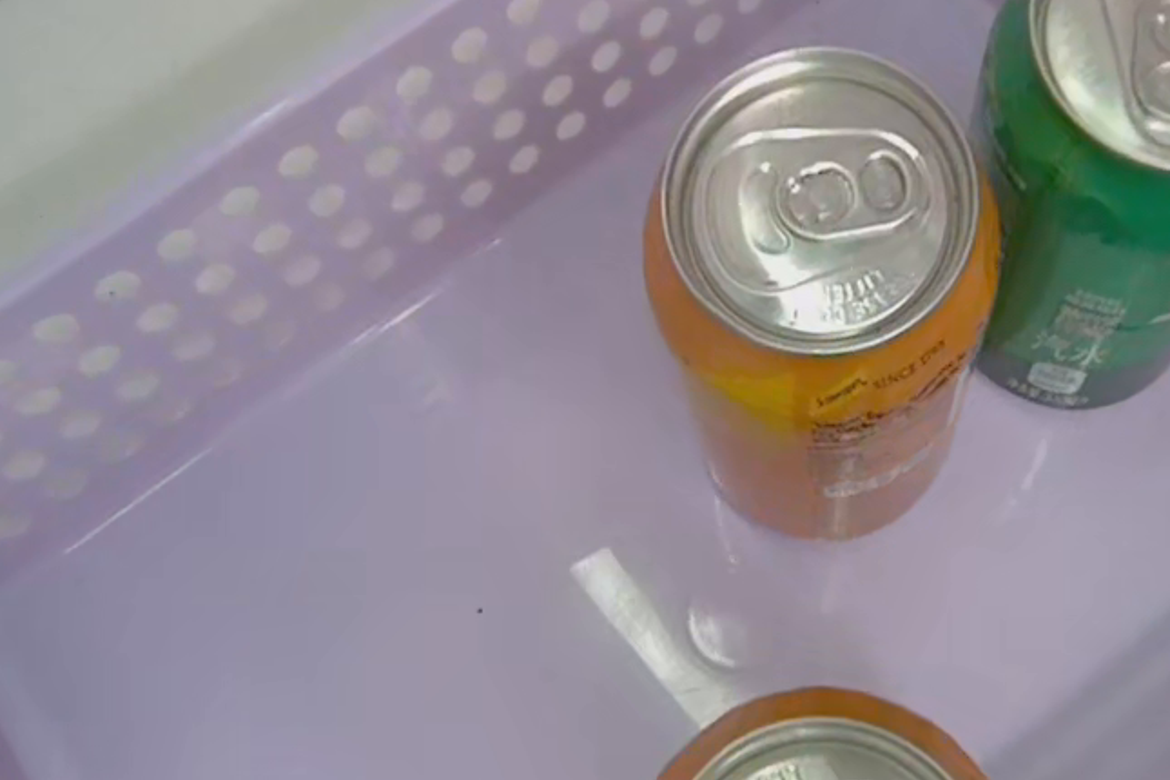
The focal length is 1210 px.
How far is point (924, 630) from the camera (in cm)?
30.5
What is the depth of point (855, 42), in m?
0.349
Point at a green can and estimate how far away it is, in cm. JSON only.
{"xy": [1158, 55], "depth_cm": 22.1}
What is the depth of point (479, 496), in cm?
31.7
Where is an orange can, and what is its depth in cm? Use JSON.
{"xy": [820, 222], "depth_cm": 21.4}
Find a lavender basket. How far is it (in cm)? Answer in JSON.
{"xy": [167, 659], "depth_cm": 30.6}
